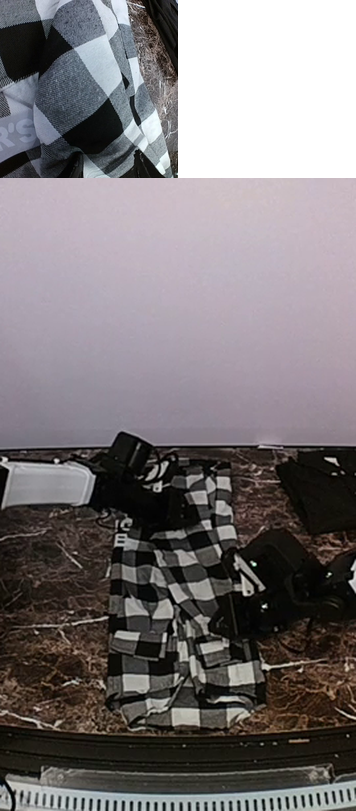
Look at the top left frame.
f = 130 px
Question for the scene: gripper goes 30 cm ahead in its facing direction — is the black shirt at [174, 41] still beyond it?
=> No
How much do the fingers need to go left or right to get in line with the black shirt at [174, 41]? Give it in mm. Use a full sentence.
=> The side-to-side move that centers the gripper on the black shirt at [174, 41] is 135 mm to the right.
